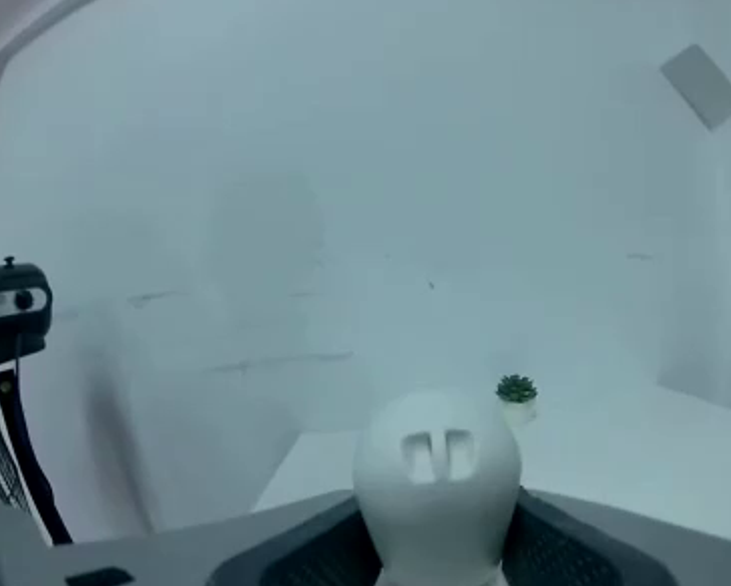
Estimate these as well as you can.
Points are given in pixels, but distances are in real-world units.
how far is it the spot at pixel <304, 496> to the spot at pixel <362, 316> 30.3 cm
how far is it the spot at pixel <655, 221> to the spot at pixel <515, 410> 53.7 cm
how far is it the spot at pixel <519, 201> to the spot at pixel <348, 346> 41.5 cm
